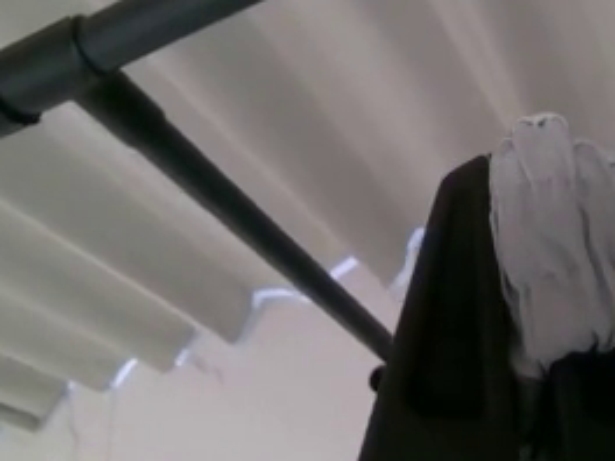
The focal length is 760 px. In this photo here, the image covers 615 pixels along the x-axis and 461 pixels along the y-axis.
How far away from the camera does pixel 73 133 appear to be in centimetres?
124.3

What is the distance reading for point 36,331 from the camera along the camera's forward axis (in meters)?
1.645

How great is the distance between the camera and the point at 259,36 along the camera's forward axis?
111.8 centimetres

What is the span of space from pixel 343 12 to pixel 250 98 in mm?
208

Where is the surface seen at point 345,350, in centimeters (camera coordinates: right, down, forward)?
(8.5, 23.9, 152.3)

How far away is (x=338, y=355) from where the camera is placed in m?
1.531

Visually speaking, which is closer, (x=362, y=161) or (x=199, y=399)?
(x=362, y=161)

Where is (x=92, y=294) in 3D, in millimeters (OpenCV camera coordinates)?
(-406, 123, 1563)

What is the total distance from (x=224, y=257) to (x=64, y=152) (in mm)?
381

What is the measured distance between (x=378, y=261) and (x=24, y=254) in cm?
64.5

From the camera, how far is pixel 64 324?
1.589 metres

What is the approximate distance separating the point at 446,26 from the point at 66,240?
748 millimetres

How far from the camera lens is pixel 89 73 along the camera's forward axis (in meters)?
0.352

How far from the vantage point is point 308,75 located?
118.6 cm

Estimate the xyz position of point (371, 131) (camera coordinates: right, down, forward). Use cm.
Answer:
(11.6, -17.1, 129.2)

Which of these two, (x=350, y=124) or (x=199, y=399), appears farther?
(x=199, y=399)

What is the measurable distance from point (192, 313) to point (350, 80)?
2.095 ft

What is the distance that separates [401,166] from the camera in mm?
1368

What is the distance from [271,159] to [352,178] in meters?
0.173

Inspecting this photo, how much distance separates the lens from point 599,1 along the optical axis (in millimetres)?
1064
